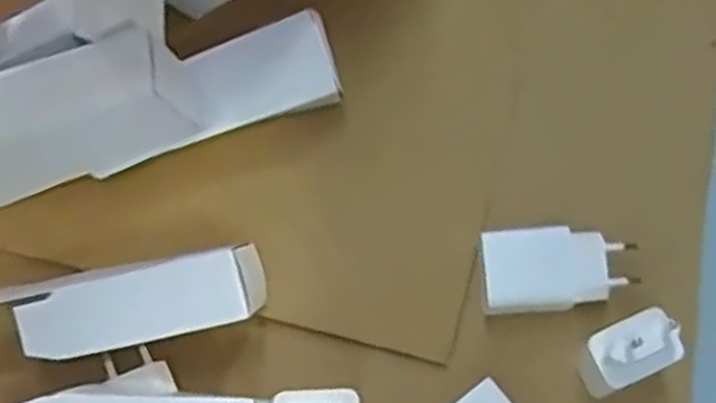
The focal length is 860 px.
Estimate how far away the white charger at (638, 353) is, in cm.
40.4
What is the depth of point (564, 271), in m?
0.418
